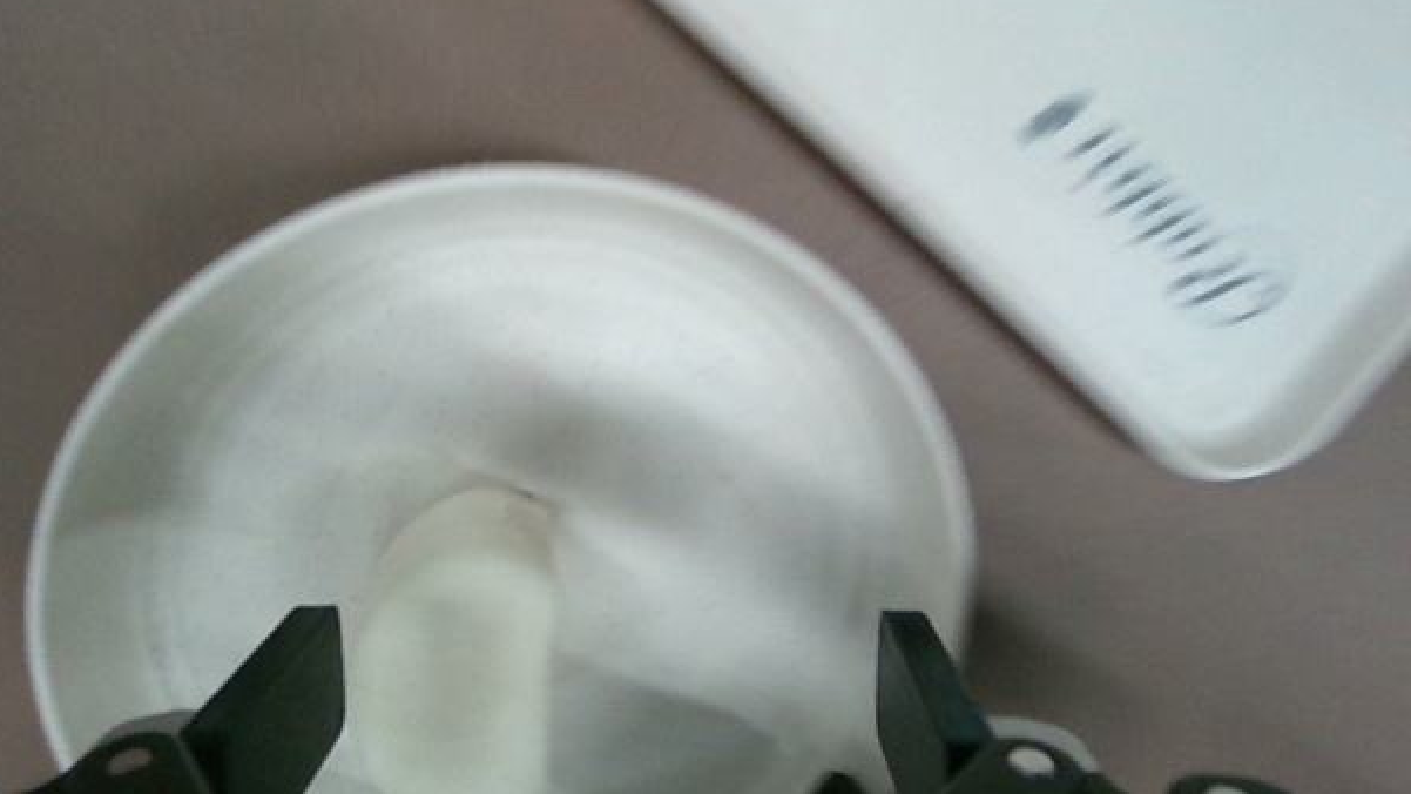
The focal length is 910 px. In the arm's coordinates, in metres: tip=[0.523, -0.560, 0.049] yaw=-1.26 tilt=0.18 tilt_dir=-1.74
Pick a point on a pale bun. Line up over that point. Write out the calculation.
Pale bun: pixel (461, 687)
Going straight down, the gripper lands at: (589, 552)
Offset right in the image ≈ -0.028 m
Offset up in the image ≈ -0.008 m
Image right, in the arm's axes = (cos(yaw), sin(yaw)) = (cos(-1.26), sin(-1.26)) = (0.306, -0.952)
Image up, in the arm's axes = (-sin(yaw), cos(yaw)) = (0.952, 0.306)
Move = offset right × image right + offset up × image up = -0.028 × (0.306, -0.952) + (-0.008) × (0.952, 0.306) = (-0.016, 0.024) m
New position = tip + move = (0.523, -0.560) + (-0.016, 0.024) = (0.507, -0.536) m
Distance to move = √((-0.016)² + 0.024²) = 0.029 m
Lined up already (within 0.02 m)? 0.029 ≥ 0.02, so no
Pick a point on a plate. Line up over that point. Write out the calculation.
Plate: pixel (613, 205)
Going straight down, the gripper lands at: (589, 552)
Offset right in the image ≈ 0.007 m
Offset up in the image ≈ 0.081 m
Image right, in the arm's axes = (cos(yaw), sin(yaw)) = (cos(-1.26), sin(-1.26)) = (0.306, -0.952)
Image up, in the arm's axes = (-sin(yaw), cos(yaw)) = (0.952, 0.306)
Move = offset right × image right + offset up × image up = 0.007 × (0.306, -0.952) + 0.081 × (0.952, 0.306) = (0.079, 0.018) m
New position = tip + move = (0.523, -0.560) + (0.079, 0.018) = (0.602, -0.542) m
Distance to move = √(0.079² + 0.018²) = 0.081 m
Lined up already (within 0.02 m)? 0.081 ≥ 0.02, so no
